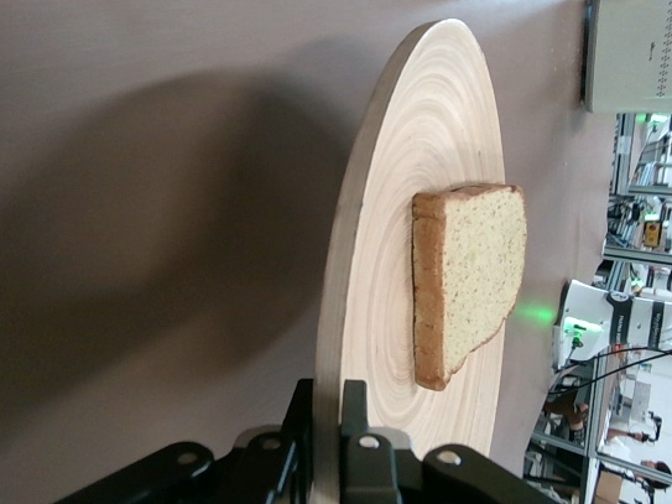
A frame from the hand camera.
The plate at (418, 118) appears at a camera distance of 23.6 centimeters.
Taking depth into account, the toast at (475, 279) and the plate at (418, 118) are 11.3 centimeters apart.
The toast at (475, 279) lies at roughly 29.7 centimeters from the camera.
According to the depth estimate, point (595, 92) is 92.8 centimeters from the camera.
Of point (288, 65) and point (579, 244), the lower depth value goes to point (288, 65).
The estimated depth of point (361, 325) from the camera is 21.7 centimeters.
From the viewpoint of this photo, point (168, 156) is 22.0 centimeters away.
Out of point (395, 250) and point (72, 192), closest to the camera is point (72, 192).
